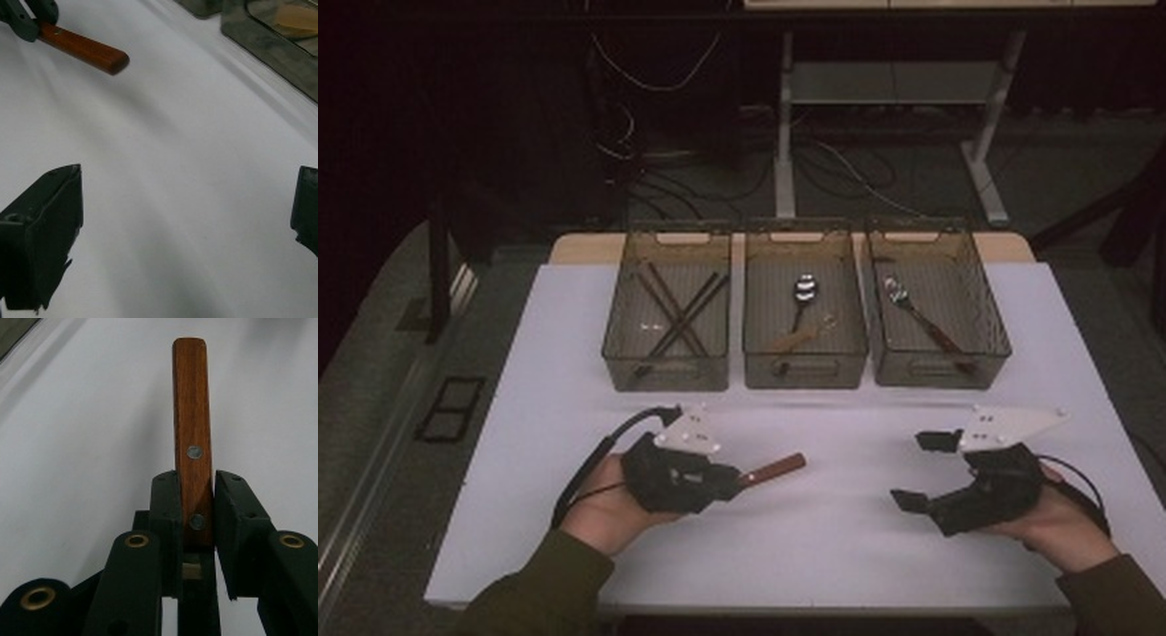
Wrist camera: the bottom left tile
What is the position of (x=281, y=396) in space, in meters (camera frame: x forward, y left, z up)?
(0.195, -0.085, 0.055)

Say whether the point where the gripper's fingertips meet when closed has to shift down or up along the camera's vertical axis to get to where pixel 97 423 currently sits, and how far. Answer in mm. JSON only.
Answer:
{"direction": "up", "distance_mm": 41}

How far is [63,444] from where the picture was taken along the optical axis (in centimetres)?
17.4

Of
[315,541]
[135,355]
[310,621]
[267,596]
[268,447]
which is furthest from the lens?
[135,355]

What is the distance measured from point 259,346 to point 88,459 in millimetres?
155

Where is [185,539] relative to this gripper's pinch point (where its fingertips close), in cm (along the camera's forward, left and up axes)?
(-2.2, 0.6, -1.2)

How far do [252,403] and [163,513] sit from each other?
14.4 centimetres

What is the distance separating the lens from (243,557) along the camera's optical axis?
0.242 feet

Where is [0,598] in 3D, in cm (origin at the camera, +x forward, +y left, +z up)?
(13.7, 7.4, -5.7)

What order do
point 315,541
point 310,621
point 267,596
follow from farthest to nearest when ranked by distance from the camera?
point 315,541, point 267,596, point 310,621

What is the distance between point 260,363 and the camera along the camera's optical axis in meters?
0.208

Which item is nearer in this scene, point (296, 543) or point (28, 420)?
point (296, 543)

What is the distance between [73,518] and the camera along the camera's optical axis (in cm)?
15.4

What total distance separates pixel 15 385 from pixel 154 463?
0.109 m

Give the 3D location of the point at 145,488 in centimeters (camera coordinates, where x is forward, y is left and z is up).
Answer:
(16.3, 0.8, -0.6)

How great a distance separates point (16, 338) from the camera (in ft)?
0.670

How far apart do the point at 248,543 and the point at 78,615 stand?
0.142 feet

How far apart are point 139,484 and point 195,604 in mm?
92

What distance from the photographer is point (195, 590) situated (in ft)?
0.270

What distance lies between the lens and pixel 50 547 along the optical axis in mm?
147

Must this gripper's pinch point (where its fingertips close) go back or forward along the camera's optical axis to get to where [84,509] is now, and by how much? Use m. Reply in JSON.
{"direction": "forward", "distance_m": 0.044}

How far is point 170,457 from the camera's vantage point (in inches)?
6.77

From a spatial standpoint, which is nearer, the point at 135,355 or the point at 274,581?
the point at 274,581

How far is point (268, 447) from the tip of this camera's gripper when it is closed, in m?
0.087

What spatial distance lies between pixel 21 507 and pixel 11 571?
0.107ft

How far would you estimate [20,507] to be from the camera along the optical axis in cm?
15.6

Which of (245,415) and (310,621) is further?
(245,415)
